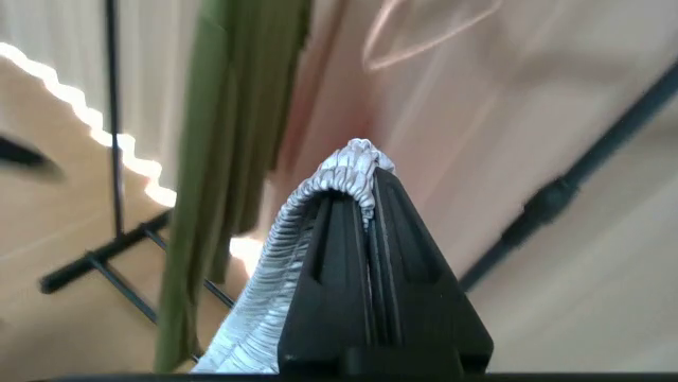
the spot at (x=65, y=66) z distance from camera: 106.4 cm
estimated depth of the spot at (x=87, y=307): 84.5 cm
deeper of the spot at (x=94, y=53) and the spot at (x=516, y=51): The spot at (x=94, y=53)
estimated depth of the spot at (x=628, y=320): 66.7 cm
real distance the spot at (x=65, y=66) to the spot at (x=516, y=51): 126.5 cm
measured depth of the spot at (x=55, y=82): 111.9 cm
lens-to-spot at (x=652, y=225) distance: 55.7 cm
